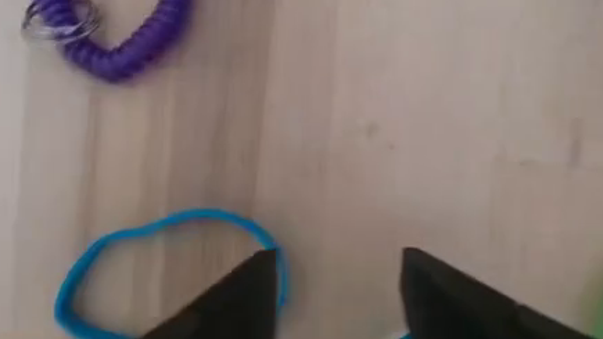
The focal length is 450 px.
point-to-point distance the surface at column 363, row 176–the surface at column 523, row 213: 4.7 centimetres
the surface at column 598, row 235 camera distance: 12.8 centimetres
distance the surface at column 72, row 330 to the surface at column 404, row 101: 11.8 centimetres
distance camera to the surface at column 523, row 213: 12.9 centimetres
